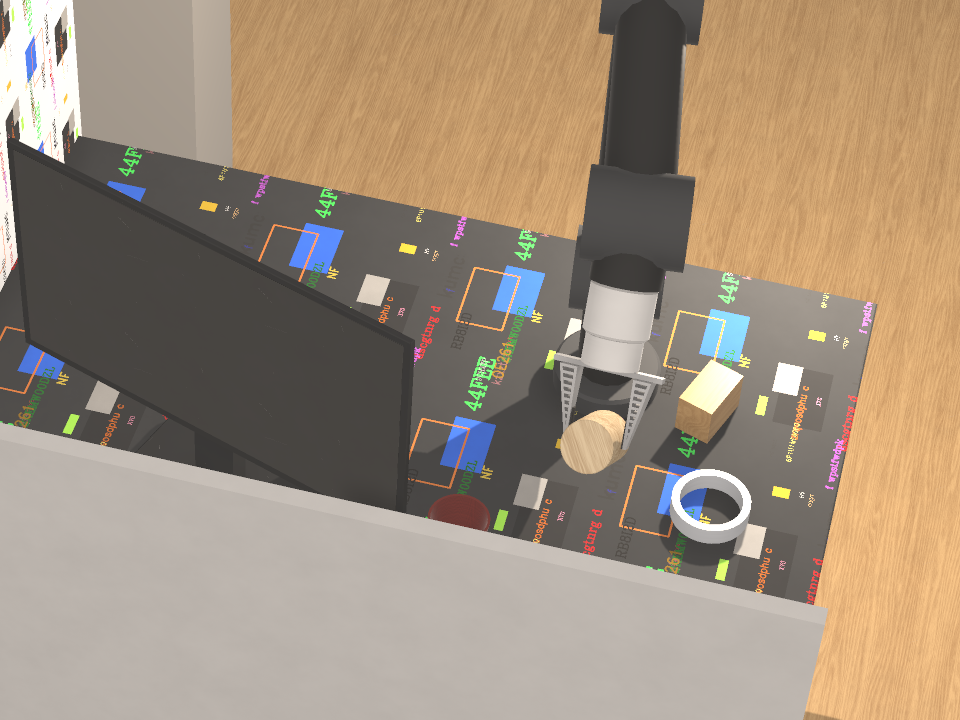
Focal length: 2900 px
Operator: What would a ruler say the block at pixel (x=709, y=401) is, lengthwise, in metres? Round it.
Robot: 0.1 m
Operator: The roll of tape width, in metres? Round it.
Robot: 0.1 m
Operator: Distance of the monitor at pixel (x=211, y=341) relative to the roll of tape at pixel (x=704, y=529), in metres? Round it.
Robot: 0.6 m
Operator: The block at pixel (x=709, y=401) and the cylinder: which one is nearer to the camera?
Robot: The cylinder
